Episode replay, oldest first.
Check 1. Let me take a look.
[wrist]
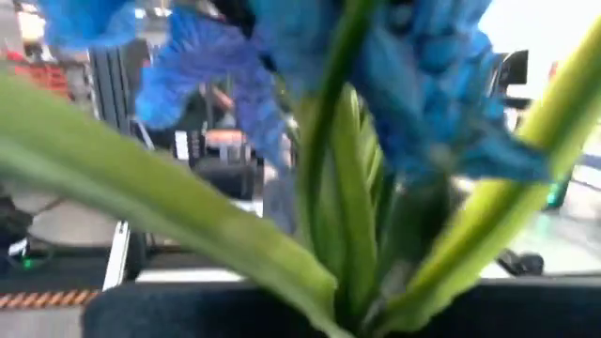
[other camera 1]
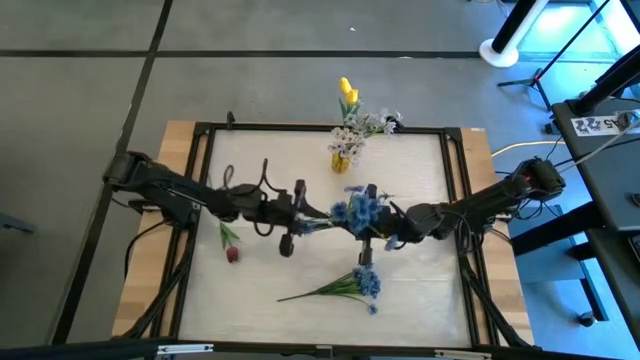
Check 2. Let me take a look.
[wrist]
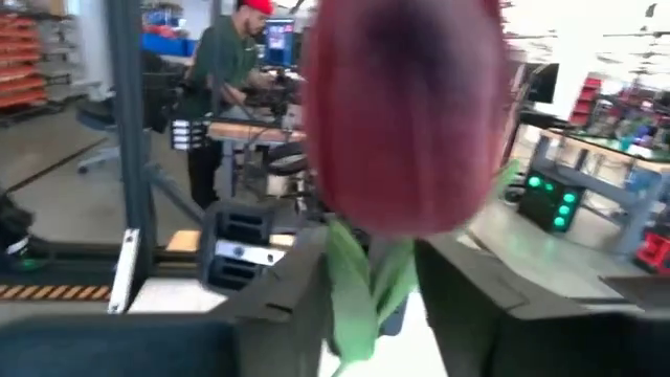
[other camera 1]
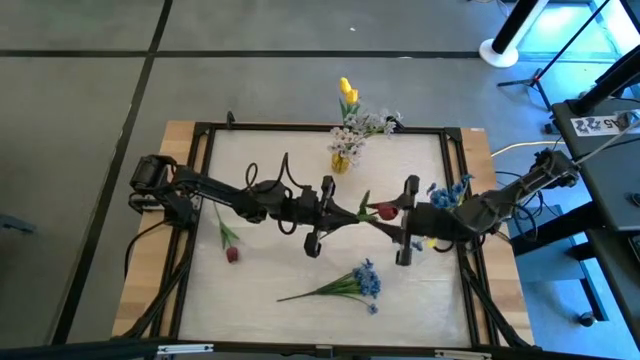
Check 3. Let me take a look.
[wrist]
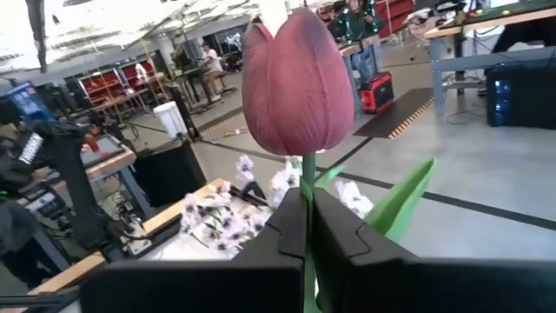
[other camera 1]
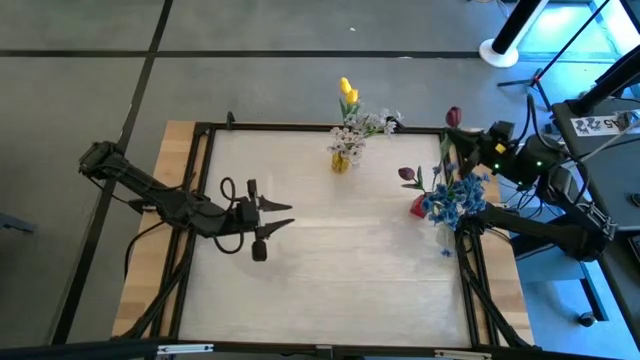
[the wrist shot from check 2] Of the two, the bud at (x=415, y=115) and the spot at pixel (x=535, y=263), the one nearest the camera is the bud at (x=415, y=115).
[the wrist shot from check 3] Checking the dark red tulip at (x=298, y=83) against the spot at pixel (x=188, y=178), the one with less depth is the dark red tulip at (x=298, y=83).
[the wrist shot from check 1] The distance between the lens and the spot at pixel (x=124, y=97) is 540 millimetres.
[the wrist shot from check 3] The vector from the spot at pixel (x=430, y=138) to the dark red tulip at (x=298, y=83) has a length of 2644 millimetres.
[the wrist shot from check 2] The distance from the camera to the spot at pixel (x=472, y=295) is 70 millimetres.
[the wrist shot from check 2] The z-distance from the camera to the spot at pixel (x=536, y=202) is 3081 millimetres.
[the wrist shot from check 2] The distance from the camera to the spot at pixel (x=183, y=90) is 1913 millimetres.
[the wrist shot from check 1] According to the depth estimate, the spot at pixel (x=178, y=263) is 628 millimetres from the camera.
